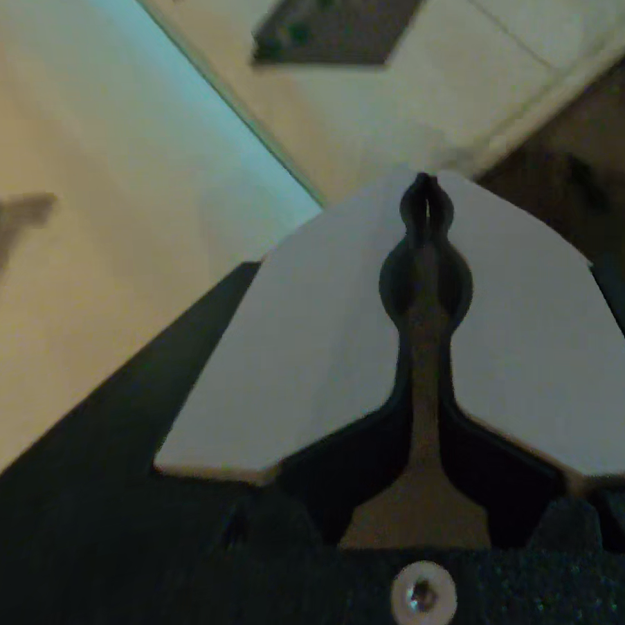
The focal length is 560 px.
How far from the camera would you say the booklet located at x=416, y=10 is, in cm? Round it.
20 cm.
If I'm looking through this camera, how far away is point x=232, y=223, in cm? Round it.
19 cm.
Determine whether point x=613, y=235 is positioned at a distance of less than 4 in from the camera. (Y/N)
N.
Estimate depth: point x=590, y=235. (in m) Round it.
0.18 m.
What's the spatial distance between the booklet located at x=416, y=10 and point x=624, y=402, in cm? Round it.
19 cm.
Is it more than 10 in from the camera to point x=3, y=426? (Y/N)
N.
